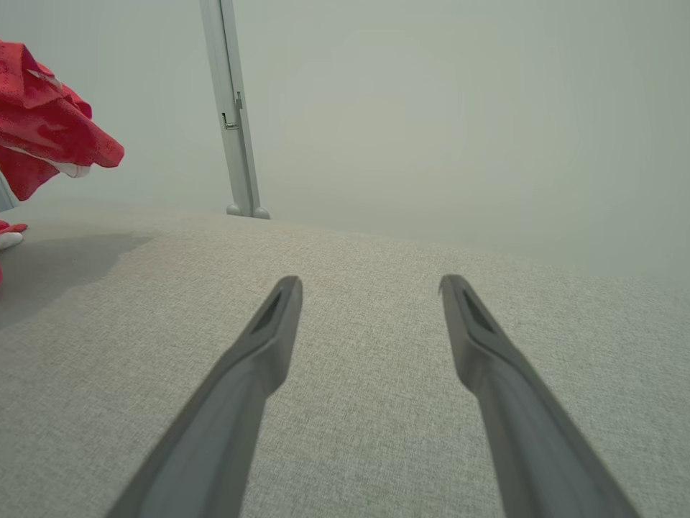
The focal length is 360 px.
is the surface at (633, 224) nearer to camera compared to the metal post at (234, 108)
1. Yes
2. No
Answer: 1.
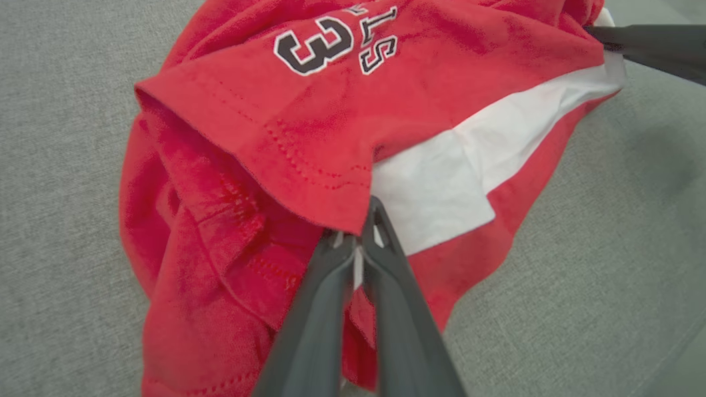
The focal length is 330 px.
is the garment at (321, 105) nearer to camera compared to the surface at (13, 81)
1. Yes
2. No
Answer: 1.
